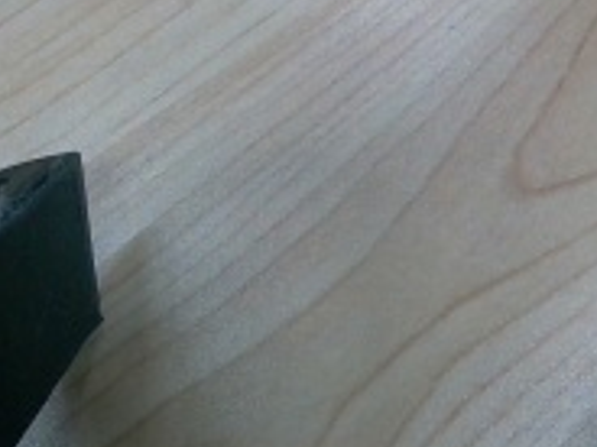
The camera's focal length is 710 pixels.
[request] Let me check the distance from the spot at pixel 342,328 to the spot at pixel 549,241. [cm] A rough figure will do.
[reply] 3 centimeters
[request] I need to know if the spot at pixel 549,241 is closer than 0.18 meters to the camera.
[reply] yes
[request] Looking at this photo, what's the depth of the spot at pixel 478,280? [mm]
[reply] 98 millimeters.
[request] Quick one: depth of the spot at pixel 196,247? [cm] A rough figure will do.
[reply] The camera is 10 centimeters from the spot at pixel 196,247.
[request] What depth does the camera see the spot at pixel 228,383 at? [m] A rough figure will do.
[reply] Close to 0.10 meters.
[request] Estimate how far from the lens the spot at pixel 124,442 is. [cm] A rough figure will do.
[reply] 9 centimeters from the camera.
